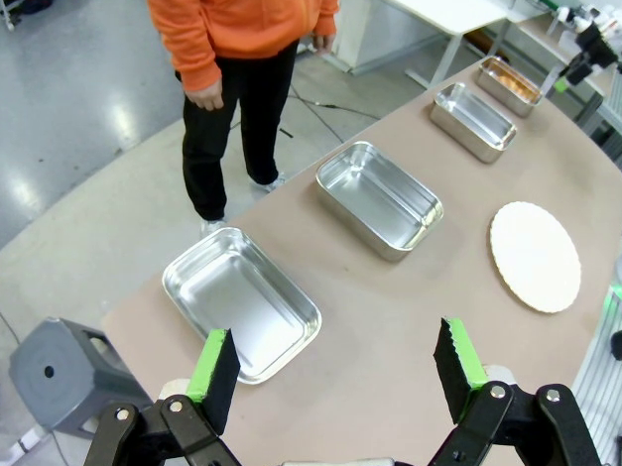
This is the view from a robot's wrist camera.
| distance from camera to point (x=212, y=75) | 72.7 cm. |
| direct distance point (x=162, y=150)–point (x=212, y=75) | 112.7 cm. |
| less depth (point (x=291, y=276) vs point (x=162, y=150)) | Point (x=291, y=276). |
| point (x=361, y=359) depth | 45.3 cm. |
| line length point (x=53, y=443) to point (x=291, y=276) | 128.4 cm. |
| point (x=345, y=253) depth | 52.7 cm. |
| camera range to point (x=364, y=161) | 57.9 cm. |
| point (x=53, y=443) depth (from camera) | 93.7 cm. |
